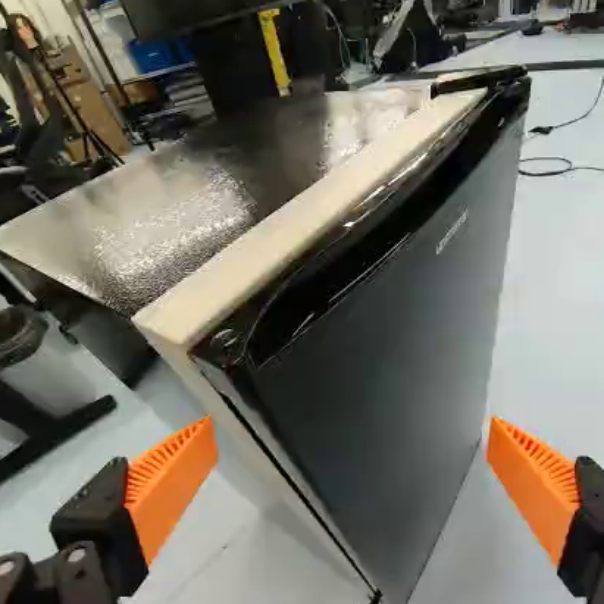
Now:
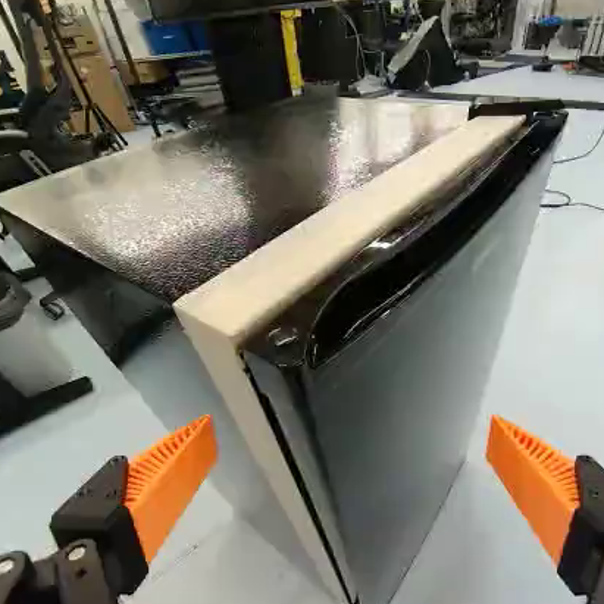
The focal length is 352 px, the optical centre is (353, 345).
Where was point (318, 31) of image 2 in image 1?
[298, 27]
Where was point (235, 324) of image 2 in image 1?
[185, 331]
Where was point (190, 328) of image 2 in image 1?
[151, 339]
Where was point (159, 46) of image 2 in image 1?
[145, 64]
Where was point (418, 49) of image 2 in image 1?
[401, 30]
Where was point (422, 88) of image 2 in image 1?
[410, 70]
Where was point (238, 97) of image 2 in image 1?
[225, 105]
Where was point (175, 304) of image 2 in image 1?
[133, 319]
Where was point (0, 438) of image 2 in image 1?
[35, 461]
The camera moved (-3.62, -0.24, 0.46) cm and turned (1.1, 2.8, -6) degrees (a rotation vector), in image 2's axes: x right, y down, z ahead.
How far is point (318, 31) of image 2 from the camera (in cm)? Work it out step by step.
Match in image 1: (298, 27)
Lens distortion: small
Without the rotation = (298, 27) rotated by (-1.1, -2.8, 6) degrees = (314, 32)
Parallax in x = 314 − 318 = -4 px, too small to triangulate
Depth by eye ≈ 355.6 cm
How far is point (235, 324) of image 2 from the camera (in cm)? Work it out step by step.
Match in image 1: (185, 331)
Lens distortion: small
Without the rotation = (185, 331) rotated by (-1.1, -2.8, 6) degrees = (166, 319)
Parallax in x = 166 − 235 = -69 px
Pixels from centre = 166 − 353 = -187 px
Depth = (focal length × move right − pixels from centre × move ahead) ÷ parallax = (352 × (-3.62) − (-187) × 0.46) ÷ (-69) = (-1274.24 − (-86.02)) ÷ (-69) = -1188.22 ÷ (-69) = 17.2 cm
